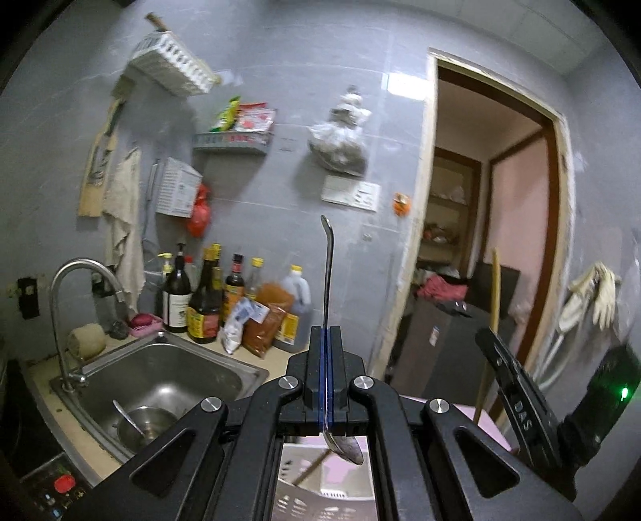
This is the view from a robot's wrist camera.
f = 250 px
<question>Is pixel (396, 300) more distant from the camera than 2000 mm? Answer yes or no.</question>
<answer>no</answer>
<question>Pixel (520, 288) — depth? Give it in mm. Just the number.</question>
<answer>1080</answer>
<question>Is pixel (379, 227) at less than 400 mm from the camera? Answer yes or no.</question>
<answer>no</answer>
<question>Estimate the distance from the camera to pixel (369, 315). Give it in mm. Just the number.</question>
<answer>767</answer>
<question>Of the two, pixel (230, 394) and pixel (236, 348), which is closest to the camera?</question>
<answer>pixel (230, 394)</answer>
<question>Pixel (236, 348) is how far from pixel (369, 315)? Give it in mm. Just the number.</question>
<answer>416</answer>
<question>Depth to pixel (505, 255), please. Give it in mm. Just the number.</question>
<answer>1323</answer>
<question>What's the straight distance from pixel (505, 255) over to pixel (396, 300)? Give it in mm. Just the number.</question>
<answer>1172</answer>
